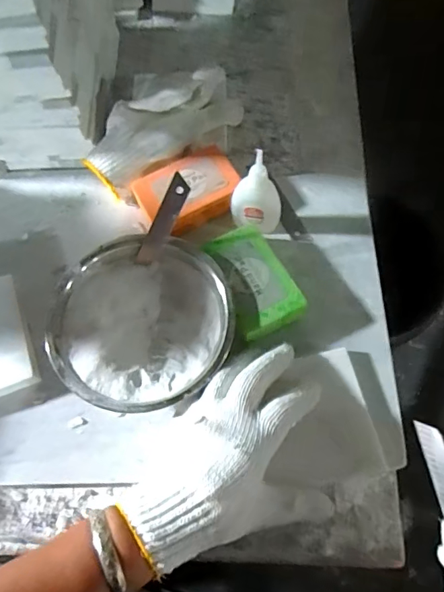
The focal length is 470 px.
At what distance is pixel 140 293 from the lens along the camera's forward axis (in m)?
0.41

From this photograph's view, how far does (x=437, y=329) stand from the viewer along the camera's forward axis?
1218 millimetres

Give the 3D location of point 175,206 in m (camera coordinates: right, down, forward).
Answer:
(-0.038, -0.075, 0.396)

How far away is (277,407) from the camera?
0.35 m

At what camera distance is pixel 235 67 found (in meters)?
0.55

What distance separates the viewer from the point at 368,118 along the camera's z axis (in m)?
1.64

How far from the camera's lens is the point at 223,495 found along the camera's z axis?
1.035ft

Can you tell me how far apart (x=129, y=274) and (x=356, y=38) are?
1.47 m

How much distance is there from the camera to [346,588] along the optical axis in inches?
38.88

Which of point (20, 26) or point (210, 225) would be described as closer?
point (20, 26)

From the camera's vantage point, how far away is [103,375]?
1.220ft

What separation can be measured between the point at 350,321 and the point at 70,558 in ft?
0.94

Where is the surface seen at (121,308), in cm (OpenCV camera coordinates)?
(-8.4, 1.0, 39.8)

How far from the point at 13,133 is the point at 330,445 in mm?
395

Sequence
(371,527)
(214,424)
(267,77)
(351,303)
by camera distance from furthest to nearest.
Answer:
(267,77), (351,303), (371,527), (214,424)

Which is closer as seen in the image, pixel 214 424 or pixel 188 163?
pixel 214 424

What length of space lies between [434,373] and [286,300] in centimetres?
96.6

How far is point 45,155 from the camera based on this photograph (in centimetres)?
47.6

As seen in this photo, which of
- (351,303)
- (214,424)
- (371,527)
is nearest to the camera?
(214,424)

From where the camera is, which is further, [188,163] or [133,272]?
[188,163]

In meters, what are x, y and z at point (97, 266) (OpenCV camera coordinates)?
(-0.108, -0.025, 0.412)

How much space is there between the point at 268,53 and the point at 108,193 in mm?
260

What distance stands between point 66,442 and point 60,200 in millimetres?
236
